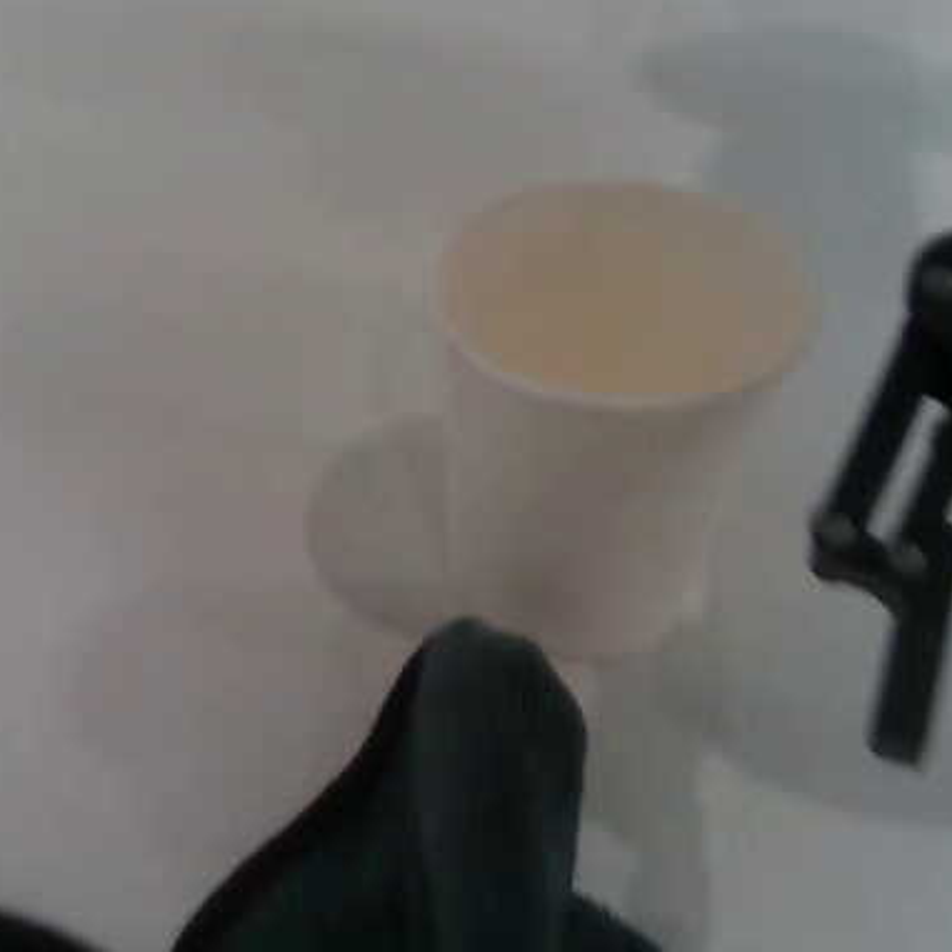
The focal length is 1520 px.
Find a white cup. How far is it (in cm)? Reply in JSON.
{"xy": [620, 316], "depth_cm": 32.2}
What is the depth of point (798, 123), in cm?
48.5
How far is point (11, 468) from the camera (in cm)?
36.3
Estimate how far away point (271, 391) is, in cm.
38.6
